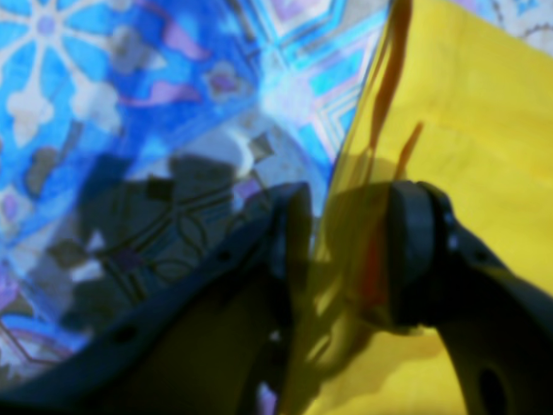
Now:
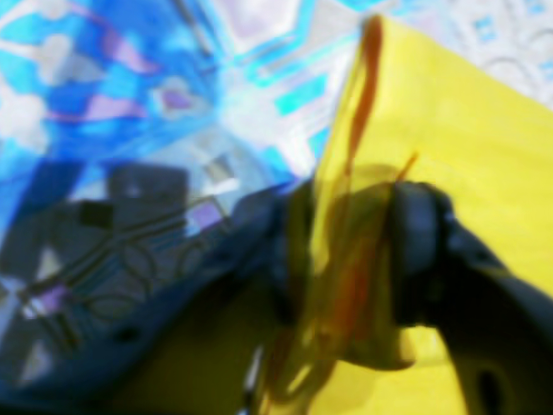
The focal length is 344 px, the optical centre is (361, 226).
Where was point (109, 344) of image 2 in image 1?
on the gripper
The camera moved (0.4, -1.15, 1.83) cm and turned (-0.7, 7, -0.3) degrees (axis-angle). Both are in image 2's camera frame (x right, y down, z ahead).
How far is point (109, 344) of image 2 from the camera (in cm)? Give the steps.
Same point in image 1: it moves with the camera, so can't triangulate
Estimated depth ≈ 5.9 cm
